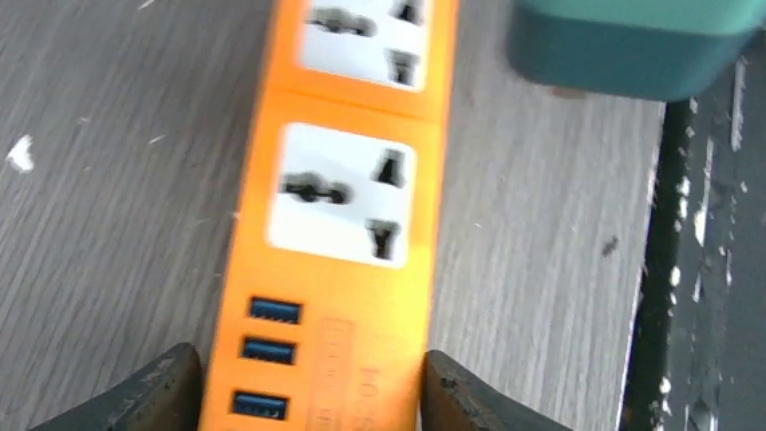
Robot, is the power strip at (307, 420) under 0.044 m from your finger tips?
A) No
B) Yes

B

